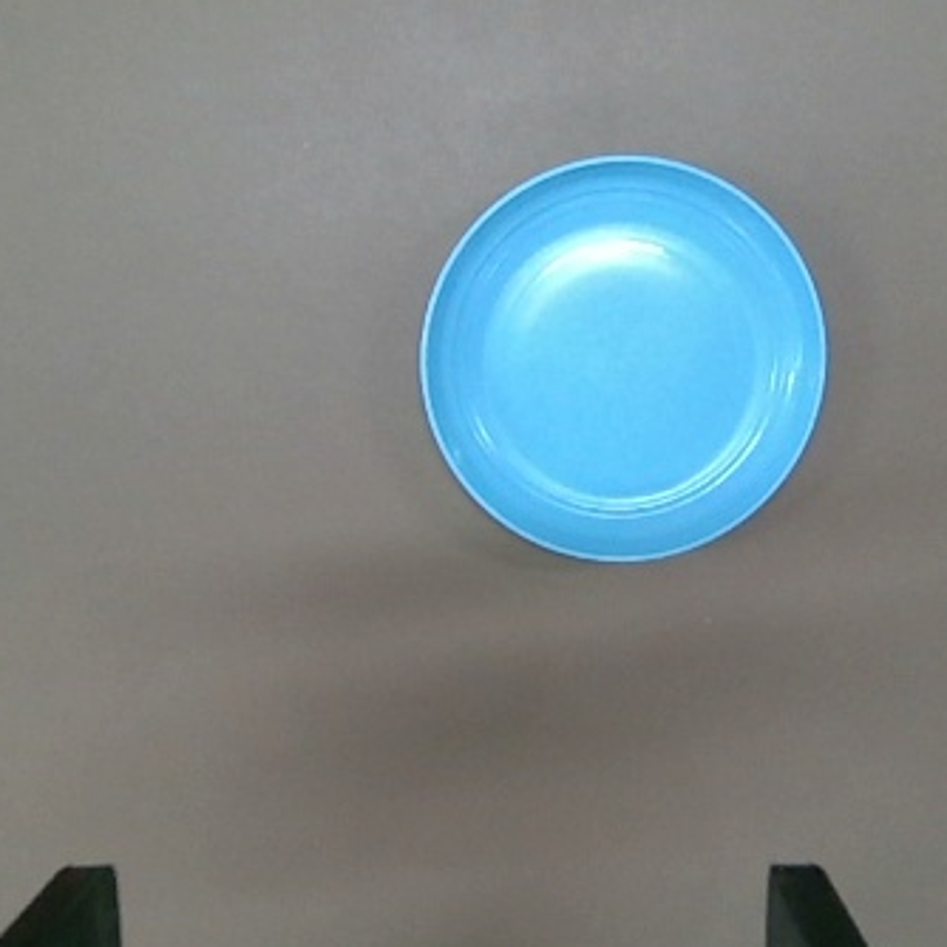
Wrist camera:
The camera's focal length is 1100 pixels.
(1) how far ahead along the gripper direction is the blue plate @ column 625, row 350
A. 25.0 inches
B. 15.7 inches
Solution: B. 15.7 inches
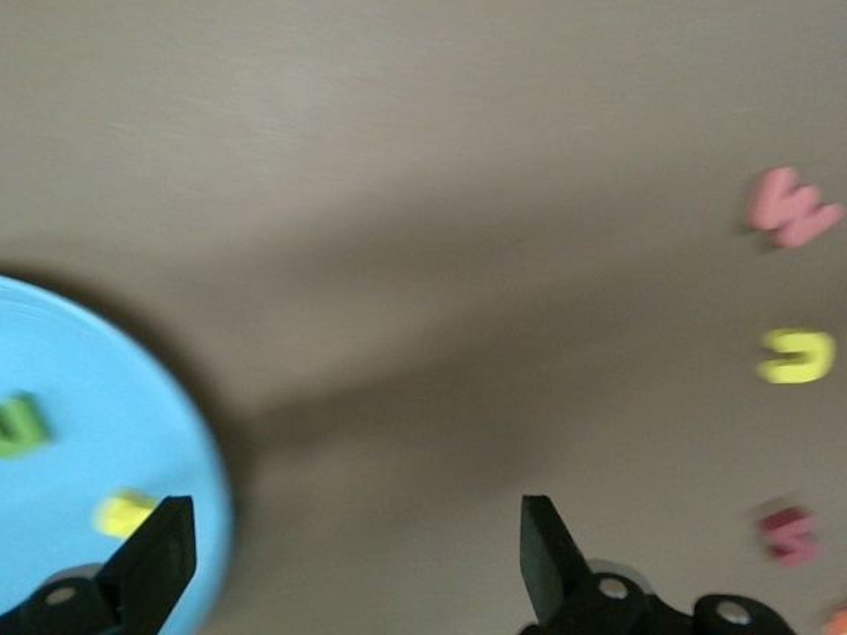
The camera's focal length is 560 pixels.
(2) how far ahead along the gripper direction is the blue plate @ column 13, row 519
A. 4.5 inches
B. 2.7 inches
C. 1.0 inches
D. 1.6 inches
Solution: B. 2.7 inches
